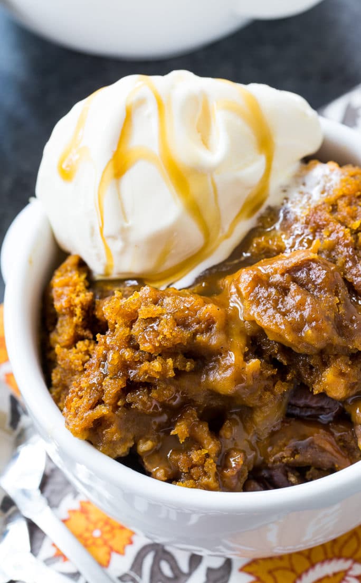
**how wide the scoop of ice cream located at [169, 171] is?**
Around 0.062 m.

